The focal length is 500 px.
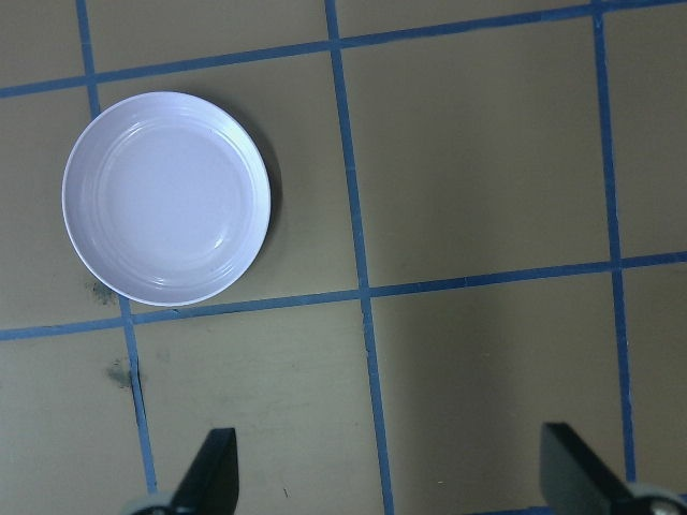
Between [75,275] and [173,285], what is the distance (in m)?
0.10

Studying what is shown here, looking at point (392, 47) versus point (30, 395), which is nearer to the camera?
point (392, 47)

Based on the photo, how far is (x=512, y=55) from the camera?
0.46m

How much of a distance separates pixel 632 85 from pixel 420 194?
0.22 m

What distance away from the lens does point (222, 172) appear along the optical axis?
1.570 feet

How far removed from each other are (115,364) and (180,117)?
0.26 m

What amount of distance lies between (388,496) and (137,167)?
407mm

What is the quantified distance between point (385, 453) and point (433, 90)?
0.35 meters

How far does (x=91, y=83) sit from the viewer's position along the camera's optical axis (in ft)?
1.58

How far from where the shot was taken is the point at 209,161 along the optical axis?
18.82 inches

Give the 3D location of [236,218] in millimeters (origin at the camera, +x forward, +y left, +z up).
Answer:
(480, 109, 35)

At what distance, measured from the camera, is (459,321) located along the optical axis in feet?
1.58

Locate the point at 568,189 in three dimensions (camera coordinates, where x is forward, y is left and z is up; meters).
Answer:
(0.466, -0.206, 0.061)

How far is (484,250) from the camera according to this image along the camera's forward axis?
474 mm

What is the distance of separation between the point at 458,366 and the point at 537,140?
228 mm

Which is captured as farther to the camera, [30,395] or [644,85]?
[30,395]

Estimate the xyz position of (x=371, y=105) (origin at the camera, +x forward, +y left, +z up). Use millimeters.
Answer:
(470, -21, 141)

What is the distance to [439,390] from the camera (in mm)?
486

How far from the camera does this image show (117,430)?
1.659ft

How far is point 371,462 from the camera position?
1.624 ft

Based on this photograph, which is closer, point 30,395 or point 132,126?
point 132,126
